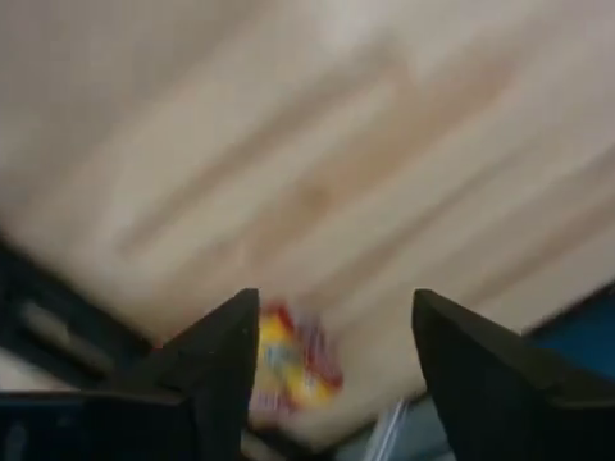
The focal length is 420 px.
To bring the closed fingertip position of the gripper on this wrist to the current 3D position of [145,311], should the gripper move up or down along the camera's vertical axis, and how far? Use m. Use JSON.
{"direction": "down", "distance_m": 0.046}

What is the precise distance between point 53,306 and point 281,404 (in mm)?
201

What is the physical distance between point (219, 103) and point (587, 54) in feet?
0.83

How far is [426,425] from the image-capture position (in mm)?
461

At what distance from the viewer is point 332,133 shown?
285mm

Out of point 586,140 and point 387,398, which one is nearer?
point 586,140

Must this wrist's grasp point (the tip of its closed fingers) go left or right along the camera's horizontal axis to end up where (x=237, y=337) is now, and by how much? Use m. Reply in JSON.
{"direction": "left", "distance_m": 0.021}

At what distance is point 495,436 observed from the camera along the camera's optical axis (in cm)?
6.9

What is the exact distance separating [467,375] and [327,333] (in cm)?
30.5

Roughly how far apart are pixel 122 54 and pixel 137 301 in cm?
18.3

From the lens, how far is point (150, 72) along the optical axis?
247mm

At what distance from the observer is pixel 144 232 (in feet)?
0.97

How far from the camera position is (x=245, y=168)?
28.6cm

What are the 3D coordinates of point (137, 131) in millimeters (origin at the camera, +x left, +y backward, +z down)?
(108, -262, -63)

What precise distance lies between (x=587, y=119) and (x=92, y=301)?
1.323 ft

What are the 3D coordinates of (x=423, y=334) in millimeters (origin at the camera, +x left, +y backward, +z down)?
(-27, -97, 24)

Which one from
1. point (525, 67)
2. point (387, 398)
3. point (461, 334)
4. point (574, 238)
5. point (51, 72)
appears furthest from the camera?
point (387, 398)

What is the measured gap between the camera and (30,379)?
33.4 centimetres

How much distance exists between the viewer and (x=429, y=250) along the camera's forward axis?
34.9 cm

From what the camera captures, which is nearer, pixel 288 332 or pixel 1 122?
pixel 1 122

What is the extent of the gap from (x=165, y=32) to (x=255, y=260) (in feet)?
0.55

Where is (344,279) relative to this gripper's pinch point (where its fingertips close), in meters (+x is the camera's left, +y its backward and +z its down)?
(-0.022, -0.239, 0.021)

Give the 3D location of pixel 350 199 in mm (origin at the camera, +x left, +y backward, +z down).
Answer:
(-32, -313, -23)

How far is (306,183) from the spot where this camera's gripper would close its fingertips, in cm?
19.8

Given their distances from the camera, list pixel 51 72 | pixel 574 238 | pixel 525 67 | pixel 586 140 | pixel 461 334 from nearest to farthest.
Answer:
pixel 461 334, pixel 51 72, pixel 525 67, pixel 586 140, pixel 574 238

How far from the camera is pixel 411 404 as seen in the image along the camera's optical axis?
1.467 feet
